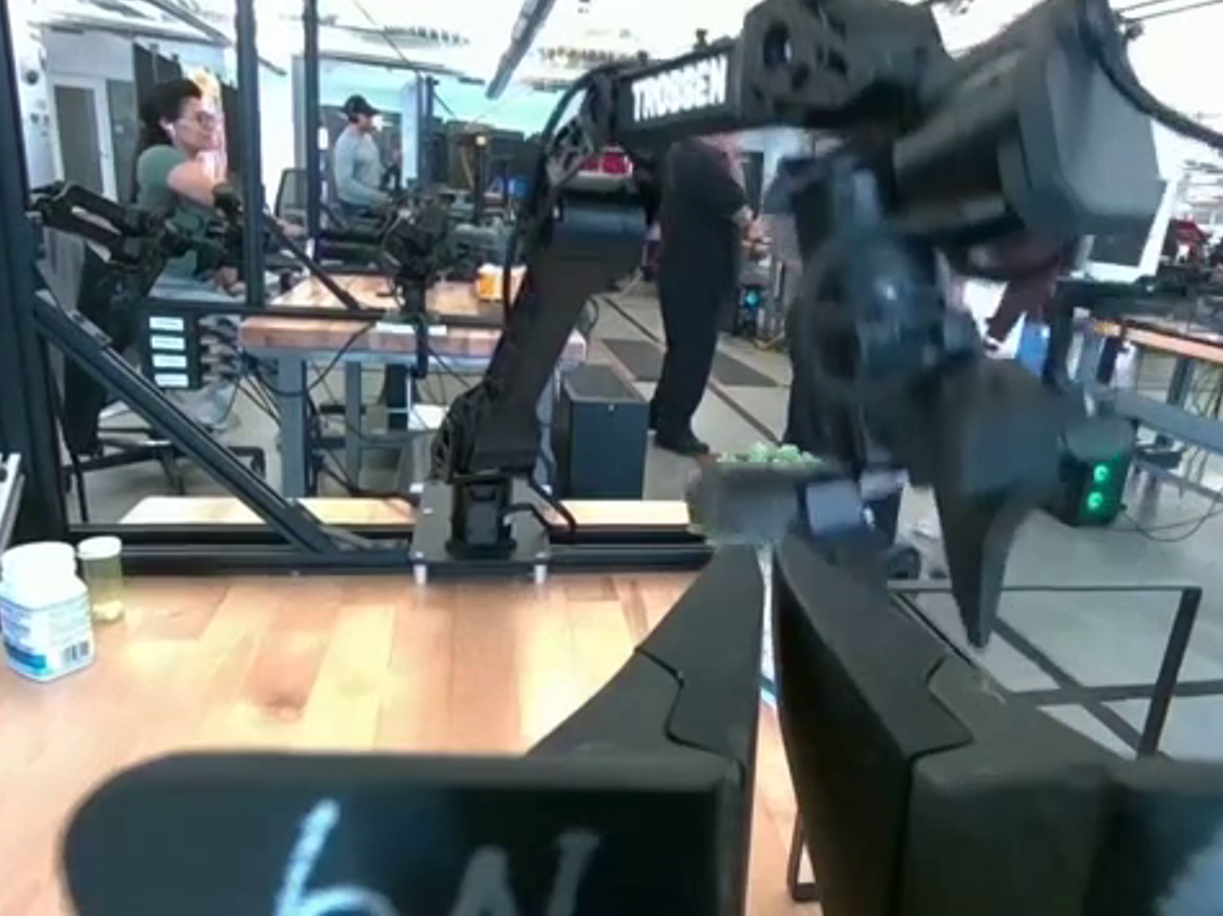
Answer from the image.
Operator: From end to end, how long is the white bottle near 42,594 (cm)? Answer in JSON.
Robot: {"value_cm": 9.1}
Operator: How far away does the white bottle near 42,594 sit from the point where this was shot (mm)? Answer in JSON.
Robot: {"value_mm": 540}
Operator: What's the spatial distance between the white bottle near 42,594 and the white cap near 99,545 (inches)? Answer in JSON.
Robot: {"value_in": 3.3}
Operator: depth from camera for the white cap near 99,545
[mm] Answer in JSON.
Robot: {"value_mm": 618}
